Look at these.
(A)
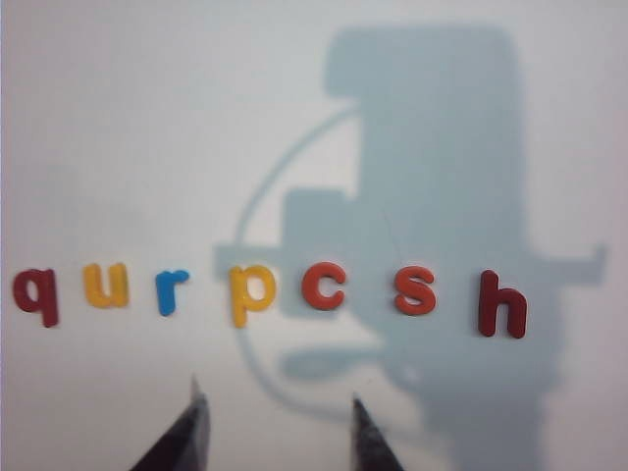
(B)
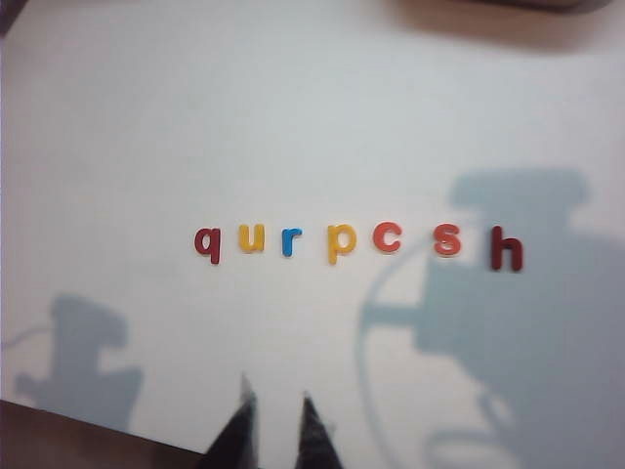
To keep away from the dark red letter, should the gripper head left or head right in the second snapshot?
left
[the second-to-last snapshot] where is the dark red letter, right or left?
right
